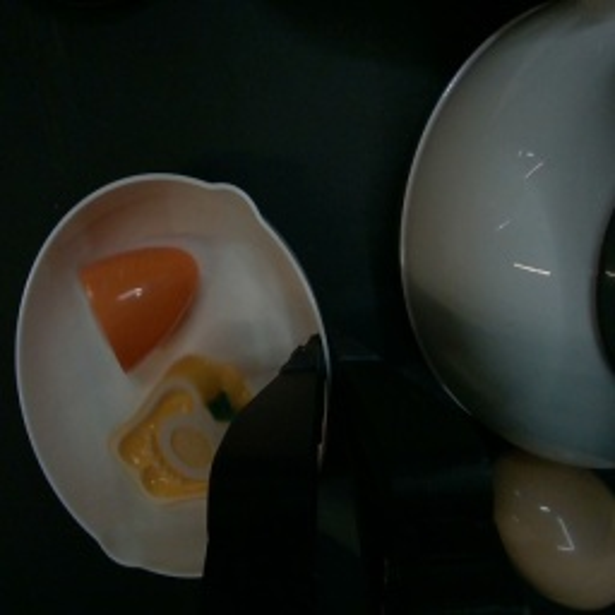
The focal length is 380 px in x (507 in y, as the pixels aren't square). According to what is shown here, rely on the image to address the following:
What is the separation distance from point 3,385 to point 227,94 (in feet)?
0.427

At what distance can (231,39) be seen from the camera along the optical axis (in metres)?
0.142

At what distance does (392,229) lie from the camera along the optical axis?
0.149m

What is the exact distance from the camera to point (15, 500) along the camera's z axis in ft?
0.535

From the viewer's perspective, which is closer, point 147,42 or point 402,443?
point 402,443

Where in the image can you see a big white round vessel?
(517,217)

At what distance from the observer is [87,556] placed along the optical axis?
6.55 inches

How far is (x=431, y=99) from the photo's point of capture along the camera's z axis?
0.469 feet

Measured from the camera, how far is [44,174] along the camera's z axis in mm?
147

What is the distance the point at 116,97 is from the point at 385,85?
0.103 m

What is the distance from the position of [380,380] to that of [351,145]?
7.6cm

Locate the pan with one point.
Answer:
(73, 397)

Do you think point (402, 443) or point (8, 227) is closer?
point (402, 443)

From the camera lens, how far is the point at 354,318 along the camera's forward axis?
6.01 inches

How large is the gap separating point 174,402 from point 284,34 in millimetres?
110

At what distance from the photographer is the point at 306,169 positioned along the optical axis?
0.482 ft

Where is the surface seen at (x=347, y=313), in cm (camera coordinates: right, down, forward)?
(1.5, 0.2, 15.3)

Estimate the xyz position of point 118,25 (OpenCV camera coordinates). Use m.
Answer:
(-0.072, -0.079, 0.141)
